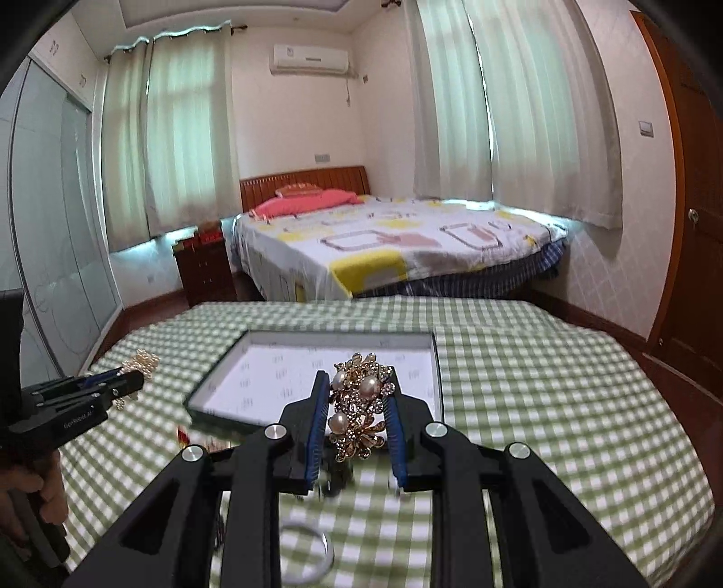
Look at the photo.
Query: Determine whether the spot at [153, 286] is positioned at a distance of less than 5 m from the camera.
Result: yes
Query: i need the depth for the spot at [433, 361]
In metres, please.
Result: 0.386 m
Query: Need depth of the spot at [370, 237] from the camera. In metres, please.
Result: 0.941 m
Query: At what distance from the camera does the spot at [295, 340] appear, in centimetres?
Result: 47.9 cm
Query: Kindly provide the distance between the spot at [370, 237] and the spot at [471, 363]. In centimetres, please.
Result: 65.3 cm
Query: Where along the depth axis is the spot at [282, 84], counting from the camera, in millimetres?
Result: 2068 mm
